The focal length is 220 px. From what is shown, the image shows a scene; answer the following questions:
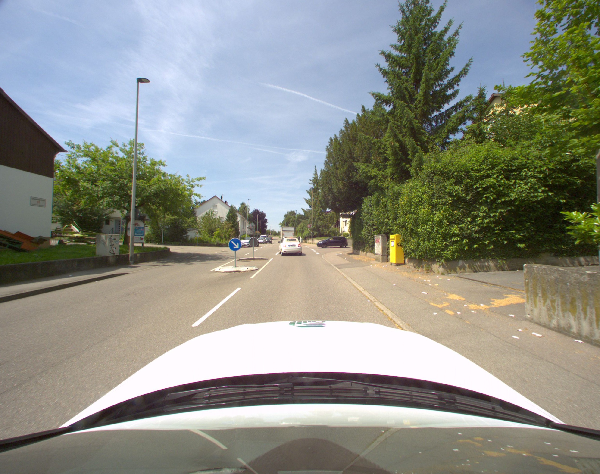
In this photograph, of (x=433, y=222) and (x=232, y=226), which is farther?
(x=232, y=226)

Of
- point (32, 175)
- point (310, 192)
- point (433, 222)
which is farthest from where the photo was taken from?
point (310, 192)

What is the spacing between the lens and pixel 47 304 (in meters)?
5.30

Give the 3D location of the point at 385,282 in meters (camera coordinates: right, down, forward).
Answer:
(2.45, 1.39, 6.80)

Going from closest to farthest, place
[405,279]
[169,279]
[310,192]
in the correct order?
[405,279]
[169,279]
[310,192]

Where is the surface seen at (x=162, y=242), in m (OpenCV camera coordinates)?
(-19.09, 0.86, 30.21)

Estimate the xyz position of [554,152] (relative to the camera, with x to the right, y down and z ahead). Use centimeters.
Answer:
(460, -151, 413)

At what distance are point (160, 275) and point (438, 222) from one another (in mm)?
10806

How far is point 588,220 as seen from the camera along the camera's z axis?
3291 mm

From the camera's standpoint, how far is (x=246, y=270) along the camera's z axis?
999 cm

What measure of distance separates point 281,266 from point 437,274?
6.87 metres

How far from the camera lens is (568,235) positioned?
3359mm

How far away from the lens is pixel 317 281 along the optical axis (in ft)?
24.6

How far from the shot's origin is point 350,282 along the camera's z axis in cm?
726

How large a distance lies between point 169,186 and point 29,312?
10961mm

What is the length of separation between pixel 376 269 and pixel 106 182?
57.3 feet

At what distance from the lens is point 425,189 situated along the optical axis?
26.1 ft

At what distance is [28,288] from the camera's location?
6.43m

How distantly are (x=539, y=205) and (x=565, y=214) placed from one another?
5390 mm

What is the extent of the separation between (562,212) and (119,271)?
546 inches

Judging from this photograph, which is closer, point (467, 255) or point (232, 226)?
point (467, 255)

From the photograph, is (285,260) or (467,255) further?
(285,260)

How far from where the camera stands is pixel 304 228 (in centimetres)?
5380
